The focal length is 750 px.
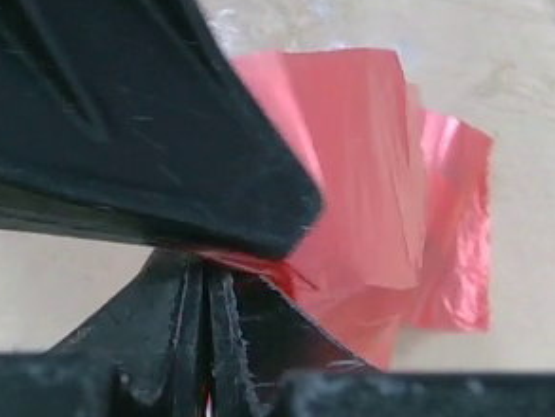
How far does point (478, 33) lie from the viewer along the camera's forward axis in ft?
1.60

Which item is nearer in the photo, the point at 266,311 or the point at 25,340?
the point at 266,311

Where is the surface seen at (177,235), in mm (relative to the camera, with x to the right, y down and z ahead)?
(-14, 4, 106)

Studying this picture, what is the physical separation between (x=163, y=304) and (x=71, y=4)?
43mm

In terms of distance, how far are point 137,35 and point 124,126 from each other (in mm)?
14

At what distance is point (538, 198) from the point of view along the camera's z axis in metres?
0.47

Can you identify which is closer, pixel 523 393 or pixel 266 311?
pixel 523 393

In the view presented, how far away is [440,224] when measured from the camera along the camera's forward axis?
0.42 m

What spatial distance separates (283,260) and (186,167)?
0.02 meters

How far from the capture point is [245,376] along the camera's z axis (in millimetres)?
75

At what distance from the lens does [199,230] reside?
0.10 m

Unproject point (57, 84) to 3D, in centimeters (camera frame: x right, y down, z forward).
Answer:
(-2.9, -1.6, 9.5)

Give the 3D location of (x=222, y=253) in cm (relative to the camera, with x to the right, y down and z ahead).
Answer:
(-0.8, 0.6, 11.1)

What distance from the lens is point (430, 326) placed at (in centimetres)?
44.4

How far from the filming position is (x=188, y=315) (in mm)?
94

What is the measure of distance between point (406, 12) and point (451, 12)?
3.0cm

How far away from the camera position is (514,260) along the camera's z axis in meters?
0.46

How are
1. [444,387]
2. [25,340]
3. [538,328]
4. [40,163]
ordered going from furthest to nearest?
1. [538,328]
2. [25,340]
3. [40,163]
4. [444,387]

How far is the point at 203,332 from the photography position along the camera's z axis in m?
0.10

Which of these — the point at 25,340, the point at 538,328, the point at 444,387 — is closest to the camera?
the point at 444,387

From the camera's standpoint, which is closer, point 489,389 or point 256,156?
point 489,389
